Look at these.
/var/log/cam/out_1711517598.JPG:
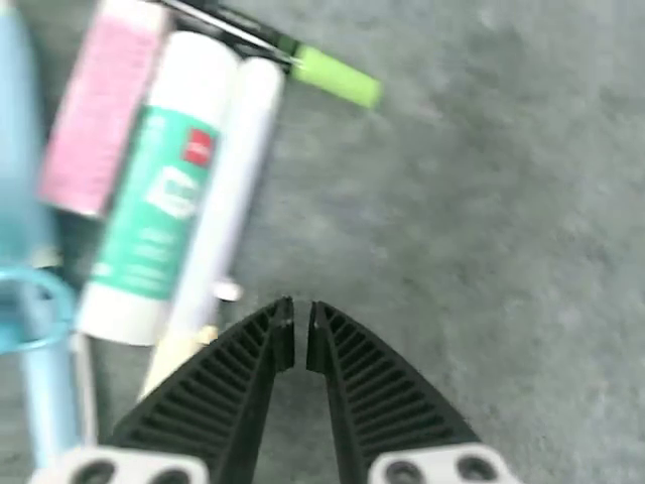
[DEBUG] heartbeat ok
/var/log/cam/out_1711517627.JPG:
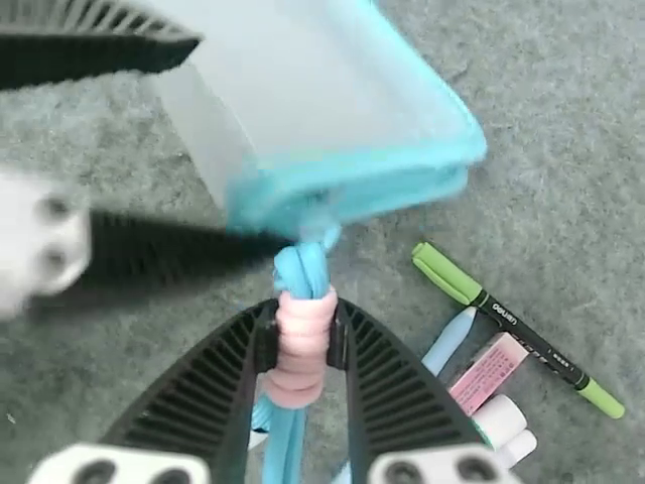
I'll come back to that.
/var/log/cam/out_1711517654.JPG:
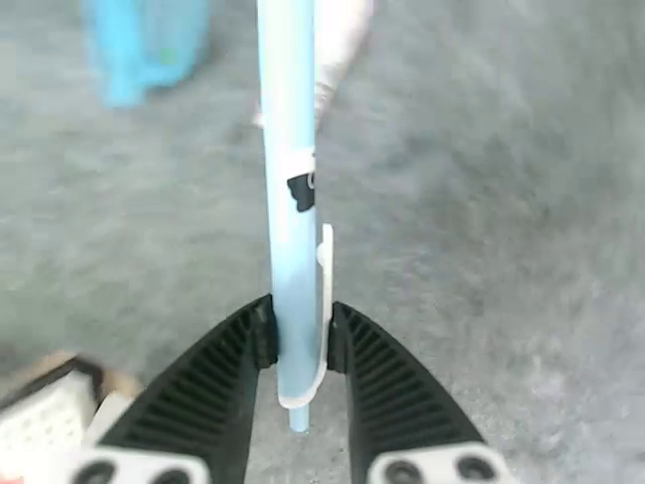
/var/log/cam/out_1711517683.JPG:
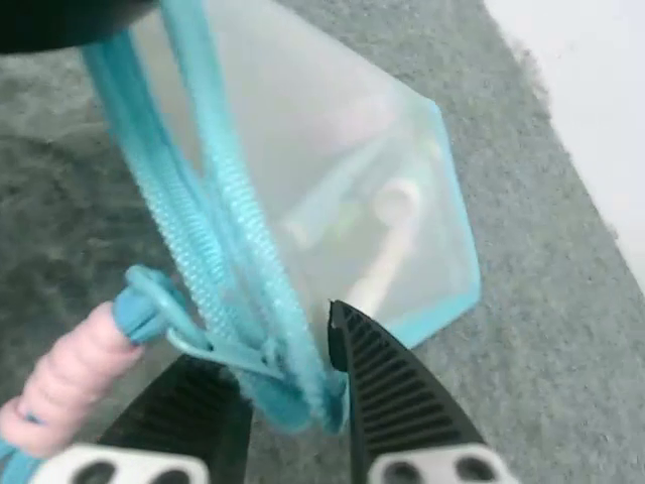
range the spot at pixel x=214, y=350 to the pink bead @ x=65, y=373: 1.2 inches
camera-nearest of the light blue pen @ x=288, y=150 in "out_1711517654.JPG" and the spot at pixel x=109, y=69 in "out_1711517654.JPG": the light blue pen @ x=288, y=150 in "out_1711517654.JPG"
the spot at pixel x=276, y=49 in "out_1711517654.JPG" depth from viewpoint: 3.8 inches
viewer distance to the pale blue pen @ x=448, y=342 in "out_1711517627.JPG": 9.8 inches
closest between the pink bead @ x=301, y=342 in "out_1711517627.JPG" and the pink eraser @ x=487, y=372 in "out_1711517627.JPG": the pink bead
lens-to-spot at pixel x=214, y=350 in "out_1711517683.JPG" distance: 3.7 inches
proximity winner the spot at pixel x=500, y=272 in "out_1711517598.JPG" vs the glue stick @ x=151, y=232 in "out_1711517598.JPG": the glue stick @ x=151, y=232 in "out_1711517598.JPG"
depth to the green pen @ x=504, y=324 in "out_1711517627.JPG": 9.8 inches
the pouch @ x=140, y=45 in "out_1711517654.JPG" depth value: 7.2 inches
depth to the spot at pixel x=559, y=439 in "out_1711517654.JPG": 10.2 inches
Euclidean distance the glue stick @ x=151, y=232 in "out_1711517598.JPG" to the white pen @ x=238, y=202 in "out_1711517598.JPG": 1.1 inches
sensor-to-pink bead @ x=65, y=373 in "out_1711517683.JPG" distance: 3.7 inches
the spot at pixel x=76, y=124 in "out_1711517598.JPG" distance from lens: 5.4 inches
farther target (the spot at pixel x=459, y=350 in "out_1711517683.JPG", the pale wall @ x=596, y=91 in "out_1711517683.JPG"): the pale wall @ x=596, y=91 in "out_1711517683.JPG"
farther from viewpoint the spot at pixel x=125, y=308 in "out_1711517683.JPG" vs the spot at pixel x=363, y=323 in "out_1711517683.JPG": the spot at pixel x=363, y=323 in "out_1711517683.JPG"
